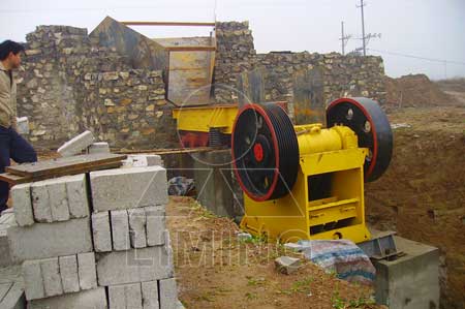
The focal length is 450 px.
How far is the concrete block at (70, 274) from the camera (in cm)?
282.8
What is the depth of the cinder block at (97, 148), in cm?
442.2
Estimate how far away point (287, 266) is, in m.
4.219
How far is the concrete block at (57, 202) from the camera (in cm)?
271.1
